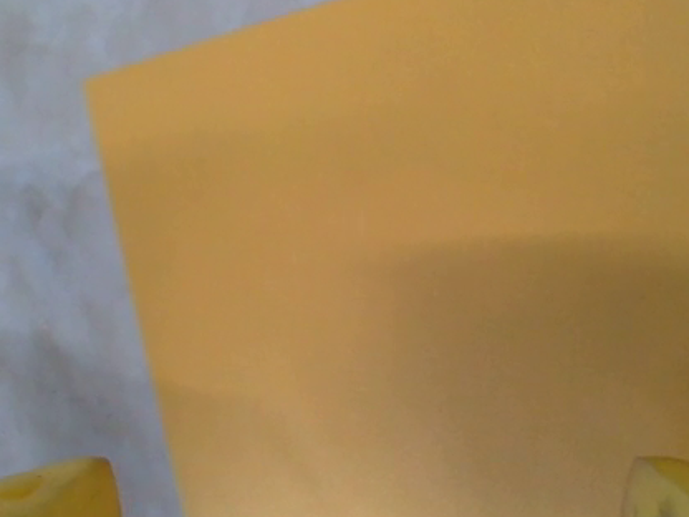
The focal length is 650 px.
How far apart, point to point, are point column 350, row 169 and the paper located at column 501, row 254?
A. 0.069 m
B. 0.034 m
B. 0.034 m
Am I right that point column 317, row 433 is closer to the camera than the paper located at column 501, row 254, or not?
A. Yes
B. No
B. No
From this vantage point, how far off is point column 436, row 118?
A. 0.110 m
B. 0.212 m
A. 0.110 m
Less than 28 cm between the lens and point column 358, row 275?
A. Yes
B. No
A. Yes
